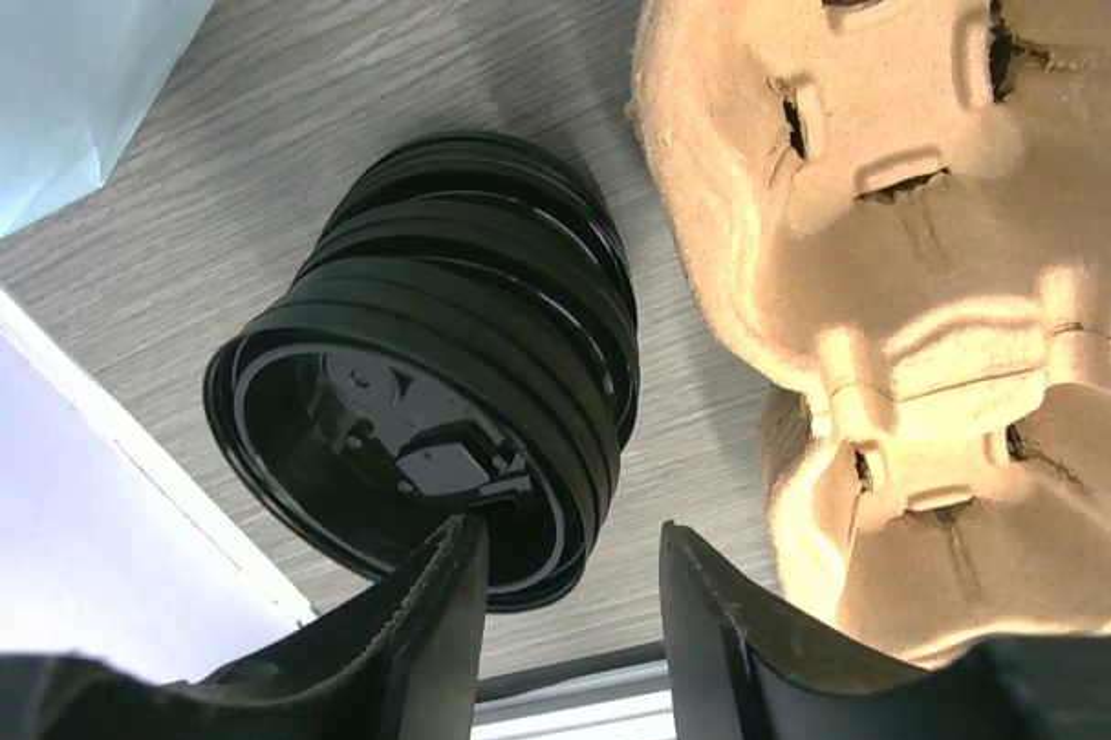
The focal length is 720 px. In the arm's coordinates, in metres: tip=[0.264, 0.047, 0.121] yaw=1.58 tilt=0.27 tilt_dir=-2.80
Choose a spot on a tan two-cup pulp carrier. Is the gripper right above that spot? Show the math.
Tan two-cup pulp carrier: at (917, 191)
Spot straight below the gripper: (574, 508)
Gap right in the image ≈ 0.076 m
Gap up in the image ≈ 0.051 m
Image right, in the arm's axes = (cos(yaw), sin(yaw)) = (cos(1.58), sin(1.58)) = (-0.009, 1.000)
Image up, in the arm's axes = (-sin(yaw), cos(yaw)) = (-1.000, -0.009)
Move = gap right * image right + gap up * image up = 0.076 * (-0.009, 1.000) + 0.051 * (-1.000, -0.009) = (-0.052, 0.076) m
Goal = tip + move = (0.264, 0.047) + (-0.052, 0.076) = (0.212, 0.123) m
Distance to move = sqrt((-0.052)^2 + 0.076^2) = 0.092 m
Lined up (within 0.02 m)? 0.092 >= 0.02, so no
